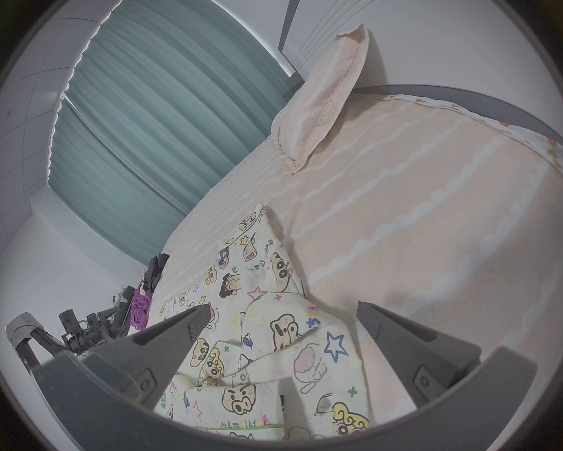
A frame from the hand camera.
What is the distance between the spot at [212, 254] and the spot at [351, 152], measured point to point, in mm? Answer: I get 413 mm.
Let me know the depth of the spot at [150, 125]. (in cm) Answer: Around 106.9 cm.
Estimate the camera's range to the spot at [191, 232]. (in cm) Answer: I'd say 79.4 cm.
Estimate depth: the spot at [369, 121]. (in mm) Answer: Maybe 302 mm.
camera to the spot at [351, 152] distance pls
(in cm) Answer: Depth: 27.9 cm.
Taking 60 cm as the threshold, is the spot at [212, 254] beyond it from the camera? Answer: No
